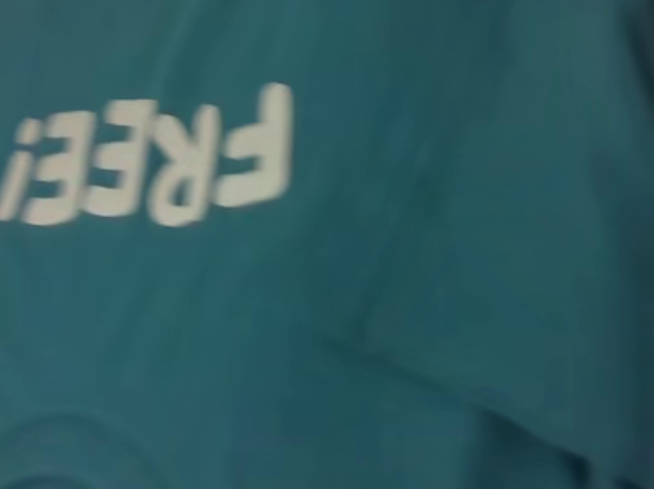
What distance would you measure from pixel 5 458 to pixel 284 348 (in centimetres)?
15.2

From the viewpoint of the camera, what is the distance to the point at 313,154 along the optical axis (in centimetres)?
36.7

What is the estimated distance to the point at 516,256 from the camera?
0.307 meters

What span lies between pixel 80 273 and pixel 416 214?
0.166m

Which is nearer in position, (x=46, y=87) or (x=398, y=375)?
(x=398, y=375)

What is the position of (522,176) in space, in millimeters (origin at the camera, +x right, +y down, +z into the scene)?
(61, -21, 312)

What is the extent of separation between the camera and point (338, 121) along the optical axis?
364mm

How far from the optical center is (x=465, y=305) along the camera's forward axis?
12.32 inches

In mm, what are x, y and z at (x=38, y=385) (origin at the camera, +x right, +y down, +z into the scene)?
(-124, 61, 423)

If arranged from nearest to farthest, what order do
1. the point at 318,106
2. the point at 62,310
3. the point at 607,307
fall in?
1. the point at 607,307
2. the point at 318,106
3. the point at 62,310

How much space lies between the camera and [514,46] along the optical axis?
327 mm

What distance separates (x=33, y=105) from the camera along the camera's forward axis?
47.3cm

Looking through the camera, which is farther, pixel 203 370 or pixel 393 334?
pixel 203 370

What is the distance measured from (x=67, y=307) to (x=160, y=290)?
0.054 metres

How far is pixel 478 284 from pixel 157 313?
141 millimetres

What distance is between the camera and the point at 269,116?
0.384 meters

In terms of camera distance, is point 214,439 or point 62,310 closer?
point 214,439

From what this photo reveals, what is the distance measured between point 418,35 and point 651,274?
0.121 meters

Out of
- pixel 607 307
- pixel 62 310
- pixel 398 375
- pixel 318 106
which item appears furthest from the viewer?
pixel 62 310

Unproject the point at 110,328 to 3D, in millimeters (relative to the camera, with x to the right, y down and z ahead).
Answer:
(-90, 35, 406)

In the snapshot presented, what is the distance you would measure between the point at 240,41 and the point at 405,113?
9.2cm

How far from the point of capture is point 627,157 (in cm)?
29.4

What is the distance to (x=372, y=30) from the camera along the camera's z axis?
1.196 feet
